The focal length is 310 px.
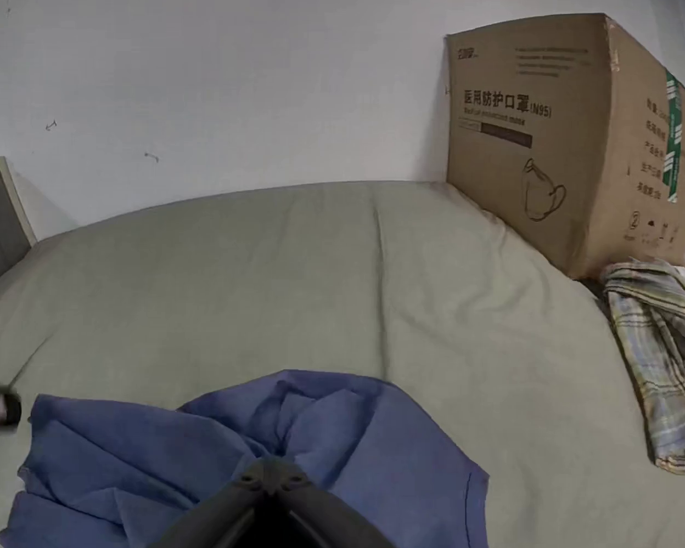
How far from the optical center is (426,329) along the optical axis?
361 mm

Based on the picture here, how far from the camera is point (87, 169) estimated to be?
75.2cm

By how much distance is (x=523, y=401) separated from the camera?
0.273 meters

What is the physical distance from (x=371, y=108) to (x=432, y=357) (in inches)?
31.41

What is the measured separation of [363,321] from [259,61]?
79.2 cm

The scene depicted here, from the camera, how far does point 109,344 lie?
31.6 cm

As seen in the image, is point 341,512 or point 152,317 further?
point 152,317

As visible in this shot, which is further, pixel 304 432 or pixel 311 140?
pixel 311 140

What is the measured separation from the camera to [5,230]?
616mm

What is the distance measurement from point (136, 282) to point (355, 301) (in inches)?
14.48

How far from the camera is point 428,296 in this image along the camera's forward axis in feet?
1.377

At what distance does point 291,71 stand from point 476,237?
0.653 metres

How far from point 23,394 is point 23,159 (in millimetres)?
987

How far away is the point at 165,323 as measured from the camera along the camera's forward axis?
0.356 m

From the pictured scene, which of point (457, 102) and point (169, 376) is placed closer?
point (169, 376)

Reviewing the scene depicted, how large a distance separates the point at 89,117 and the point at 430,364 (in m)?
1.098

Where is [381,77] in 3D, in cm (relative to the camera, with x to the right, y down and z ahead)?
(14.1, -58.1, 82.7)

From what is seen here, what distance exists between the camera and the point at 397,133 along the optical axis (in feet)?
3.020

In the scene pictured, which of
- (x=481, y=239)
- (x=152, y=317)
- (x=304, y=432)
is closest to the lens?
(x=304, y=432)

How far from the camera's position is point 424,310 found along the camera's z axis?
39.3 centimetres

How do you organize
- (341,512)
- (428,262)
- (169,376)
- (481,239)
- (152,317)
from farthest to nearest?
1. (481,239)
2. (428,262)
3. (152,317)
4. (169,376)
5. (341,512)

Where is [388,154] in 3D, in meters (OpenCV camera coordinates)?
(0.153, -0.373, 0.949)

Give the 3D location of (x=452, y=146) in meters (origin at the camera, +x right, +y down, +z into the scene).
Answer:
(0.364, -0.413, 0.941)
